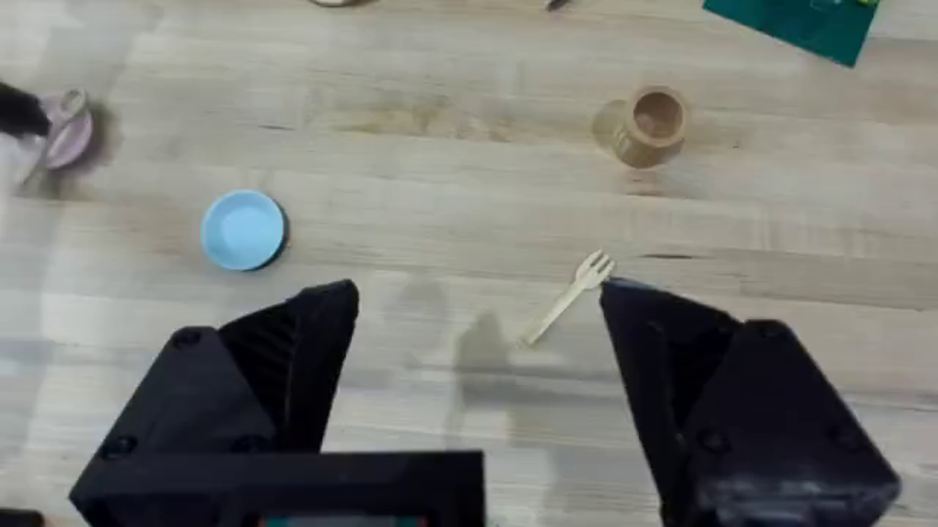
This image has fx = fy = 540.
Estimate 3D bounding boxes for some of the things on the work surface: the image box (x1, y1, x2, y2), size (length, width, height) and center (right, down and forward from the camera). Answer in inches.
wooden cup: [613, 86, 689, 168]; [2.5, 2.2, 2.3]; [6.6, -4.8, 19.5] in

